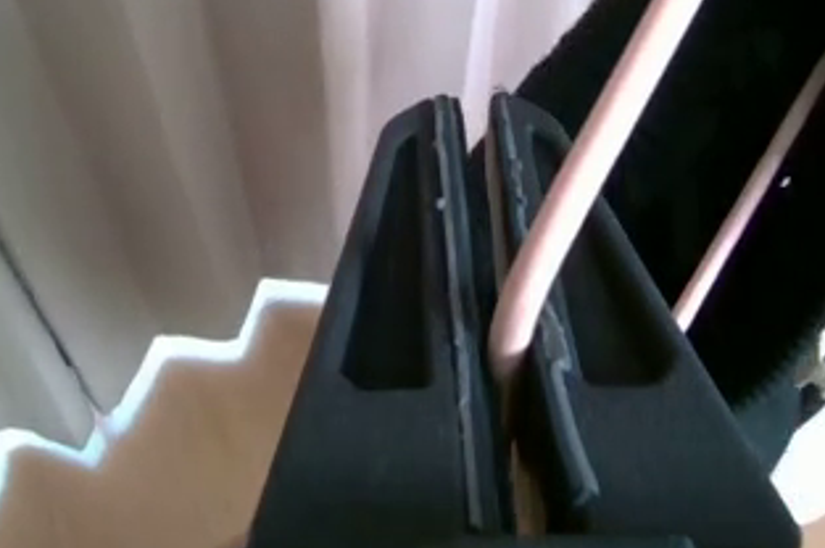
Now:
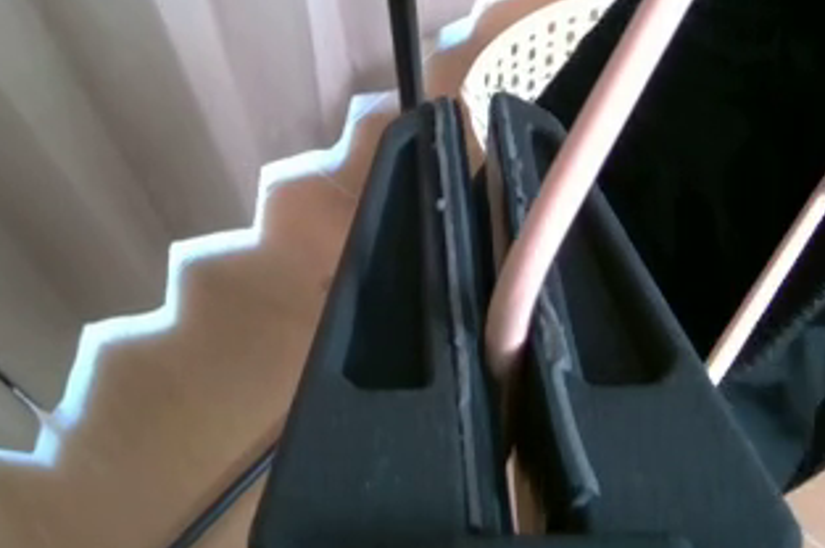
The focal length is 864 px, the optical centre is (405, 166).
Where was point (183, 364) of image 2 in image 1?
[238, 400]
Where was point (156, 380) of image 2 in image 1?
[210, 409]
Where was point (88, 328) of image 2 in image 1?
[160, 339]
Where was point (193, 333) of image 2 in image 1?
[257, 372]
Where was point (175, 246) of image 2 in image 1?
[264, 283]
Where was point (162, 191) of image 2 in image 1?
[267, 225]
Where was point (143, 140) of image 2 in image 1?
[264, 174]
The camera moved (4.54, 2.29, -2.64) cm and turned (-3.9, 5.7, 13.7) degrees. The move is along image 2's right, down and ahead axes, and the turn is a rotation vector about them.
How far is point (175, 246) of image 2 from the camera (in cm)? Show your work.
Same point in image 1: (264, 283)
Lens distortion: small
Corrected for the turn = (264, 283) rotated by (3.9, -5.7, -13.7) degrees = (202, 266)
Disparity in x = 202 - 175 = 27 px
Pixels from centre = 202 - 405 = -203 px
Depth = (focal length * move right - pixels from centre * move ahead) / disparity = (864 * 4.54 - (-203) * (-2.64)) / 27 = (3922.56 - 535.92) / 27 = 3386.64 / 27 = 125.4 cm
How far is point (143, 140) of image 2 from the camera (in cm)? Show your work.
Same point in image 1: (264, 174)
Lens distortion: small
Corrected for the turn = (264, 174) rotated by (3.9, -5.7, -13.7) degrees = (174, 160)
Disparity in x = 174 - 143 = 31 px
Pixels from centre = 174 - 405 = -231 px
Depth = (focal length * move right - pixels from centre * move ahead) / disparity = (864 * 4.54 - (-231) * (-2.64)) / 31 = (3922.56 - 609.84) / 31 = 3312.72 / 31 = 106.9 cm
